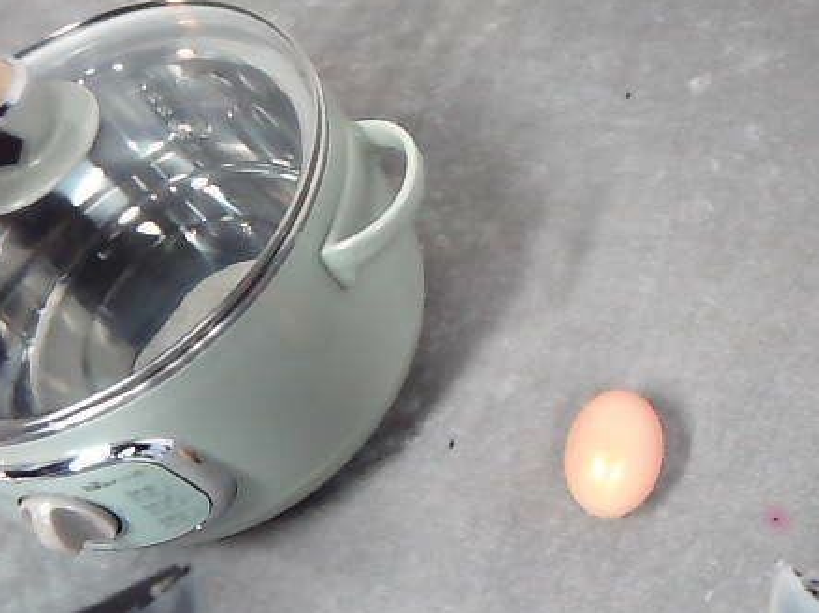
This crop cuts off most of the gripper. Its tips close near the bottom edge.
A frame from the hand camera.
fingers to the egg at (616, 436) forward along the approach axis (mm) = 220
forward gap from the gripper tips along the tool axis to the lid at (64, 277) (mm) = 352
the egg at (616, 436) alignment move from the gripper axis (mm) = 48 to the right and 63 down
